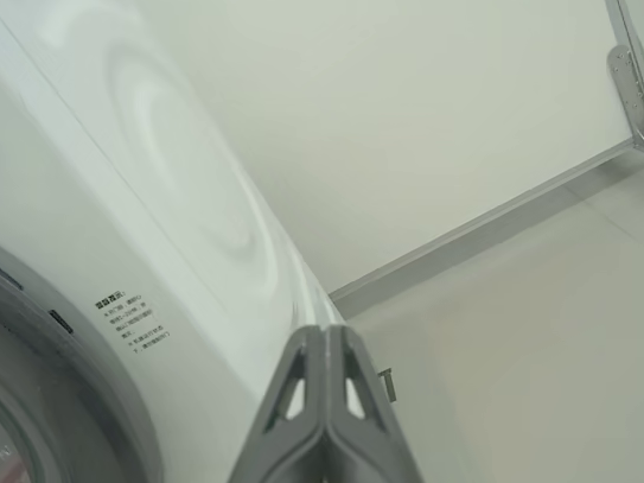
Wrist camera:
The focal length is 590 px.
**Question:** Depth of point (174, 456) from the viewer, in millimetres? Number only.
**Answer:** 399

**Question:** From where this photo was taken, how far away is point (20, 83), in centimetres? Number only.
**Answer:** 32.6

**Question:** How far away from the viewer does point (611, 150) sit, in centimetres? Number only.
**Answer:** 95.8

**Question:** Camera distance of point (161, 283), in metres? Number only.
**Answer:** 0.358

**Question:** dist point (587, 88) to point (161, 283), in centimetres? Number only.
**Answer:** 77.9

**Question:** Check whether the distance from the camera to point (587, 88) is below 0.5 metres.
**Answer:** no

